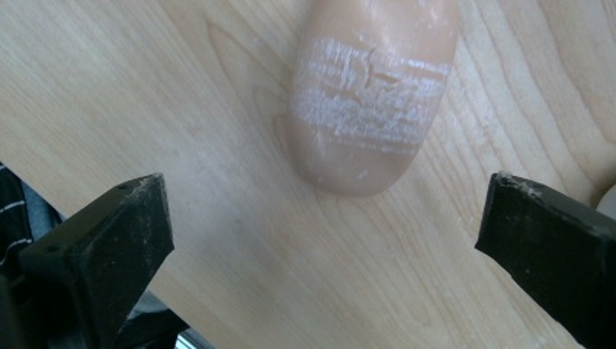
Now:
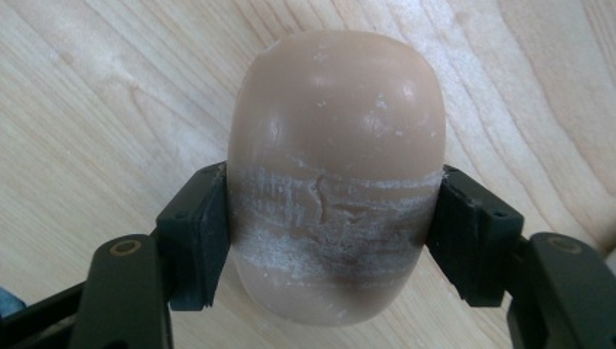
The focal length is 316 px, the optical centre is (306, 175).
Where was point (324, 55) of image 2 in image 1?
out of view
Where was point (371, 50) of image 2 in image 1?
out of view
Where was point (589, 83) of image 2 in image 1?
[593, 38]
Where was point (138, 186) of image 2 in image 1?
[201, 116]
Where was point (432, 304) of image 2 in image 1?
[449, 242]
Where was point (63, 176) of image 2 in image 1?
[135, 104]
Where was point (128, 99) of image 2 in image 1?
[205, 34]
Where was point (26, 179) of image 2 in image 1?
[102, 105]
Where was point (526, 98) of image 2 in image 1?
[541, 49]
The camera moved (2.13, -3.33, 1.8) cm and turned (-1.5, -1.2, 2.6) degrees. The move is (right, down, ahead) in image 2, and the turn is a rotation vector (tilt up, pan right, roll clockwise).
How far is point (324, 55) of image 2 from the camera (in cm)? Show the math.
Same point in image 1: out of view, so can't triangulate
Estimated depth ≈ 7.0 cm
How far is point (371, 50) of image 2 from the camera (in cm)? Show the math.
Same point in image 1: out of view, so can't triangulate
Estimated depth ≈ 7.0 cm
